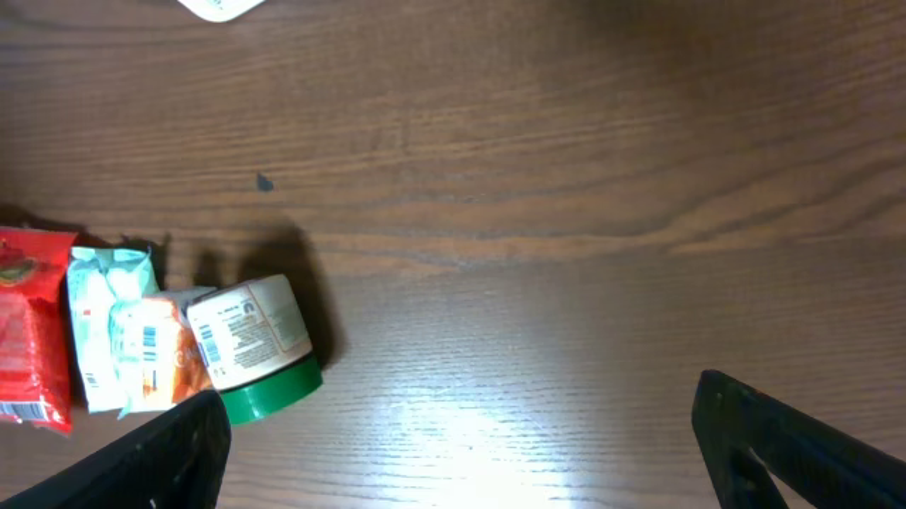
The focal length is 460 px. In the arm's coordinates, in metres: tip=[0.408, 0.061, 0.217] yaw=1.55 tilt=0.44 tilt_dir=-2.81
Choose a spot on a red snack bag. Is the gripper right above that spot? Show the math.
Red snack bag: pixel (33, 249)
Spot straight below the gripper: (503, 299)
Error right in the picture ≈ -0.365 m
Error up in the picture ≈ 0.032 m
Picture right, in the arm's axes = (cos(yaw), sin(yaw)) = (cos(1.55), sin(1.55)) = (0.021, 1.000)
Picture up, in the arm's axes = (-sin(yaw), cos(yaw)) = (-1.000, 0.021)
Move = error right · picture right + error up · picture up = -0.365 · (0.021, 1.000) + 0.032 · (-1.000, 0.021) = (-0.040, -0.364) m
Target = tip + move = (0.408, 0.061) + (-0.040, -0.364) = (0.368, -0.303) m
Length of the move = √((-0.040)² + (-0.364)²) = 0.366 m
Lined up (within 0.02 m)? 0.366 ≥ 0.02, so no
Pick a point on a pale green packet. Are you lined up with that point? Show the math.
Pale green packet: pixel (111, 273)
Spot straight below the gripper: (503, 299)
Error right in the picture ≈ -0.290 m
Error up in the picture ≈ 0.015 m
Picture right, in the arm's axes = (cos(yaw), sin(yaw)) = (cos(1.55), sin(1.55)) = (0.021, 1.000)
Picture up, in the arm's axes = (-sin(yaw), cos(yaw)) = (-1.000, 0.021)
Move = error right · picture right + error up · picture up = -0.290 · (0.021, 1.000) + 0.015 · (-1.000, 0.021) = (-0.021, -0.290) m
Target = tip + move = (0.408, 0.061) + (-0.021, -0.290) = (0.387, -0.229) m
Length of the move = √((-0.021)² + (-0.290)²) = 0.291 m
Lined up (within 0.02 m)? 0.291 ≥ 0.02, so no
